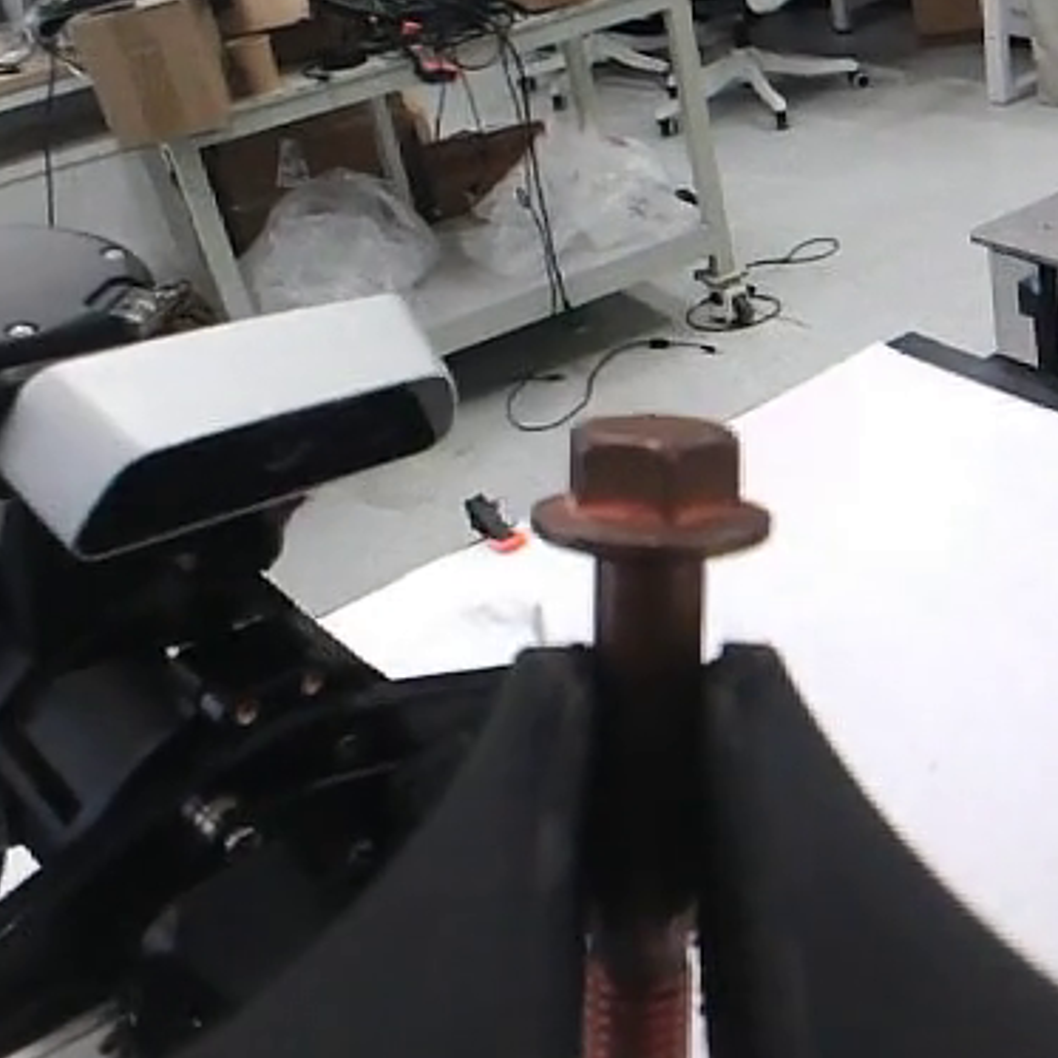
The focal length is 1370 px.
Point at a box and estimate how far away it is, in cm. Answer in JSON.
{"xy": [151, 55], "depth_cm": 229.2}
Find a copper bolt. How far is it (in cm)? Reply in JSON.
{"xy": [653, 506], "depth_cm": 10.8}
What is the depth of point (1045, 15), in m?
3.64
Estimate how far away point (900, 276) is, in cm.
295.3
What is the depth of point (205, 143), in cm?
243.0
